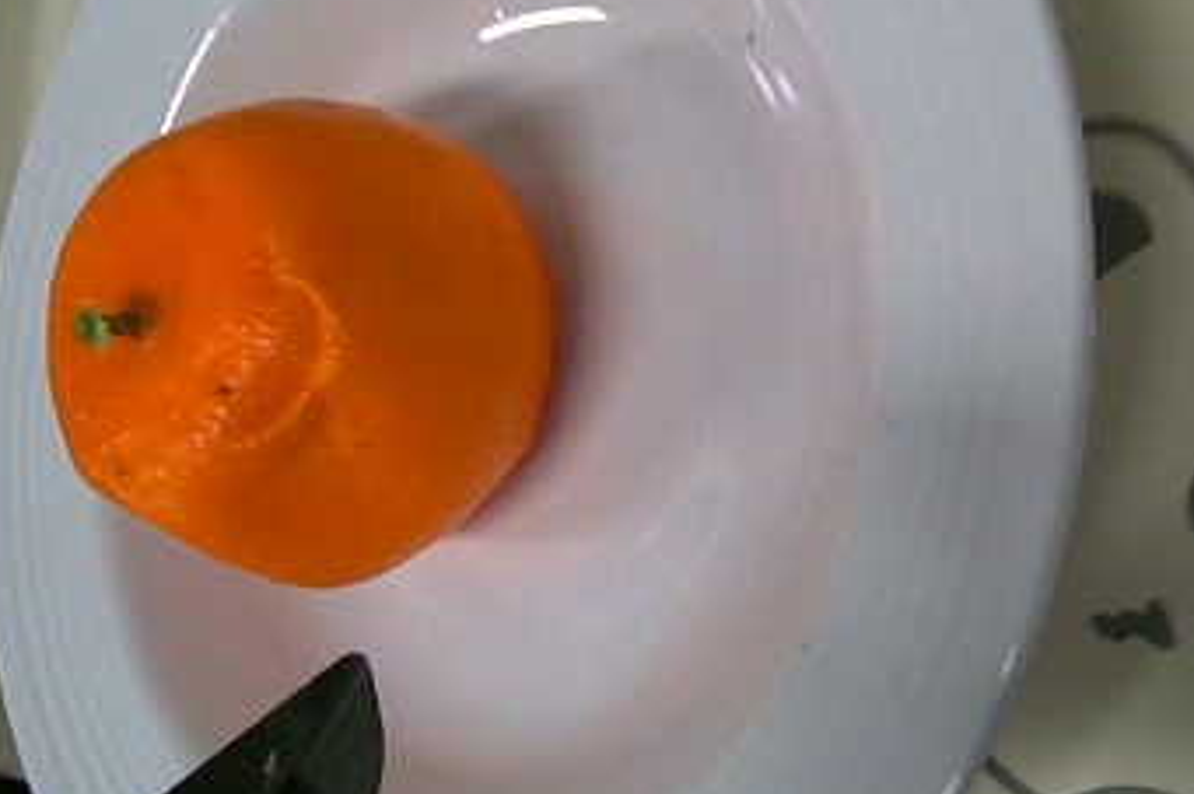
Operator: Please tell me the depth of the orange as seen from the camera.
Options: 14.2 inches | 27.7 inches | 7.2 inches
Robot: 7.2 inches
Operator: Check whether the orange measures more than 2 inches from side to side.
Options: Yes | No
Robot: Yes
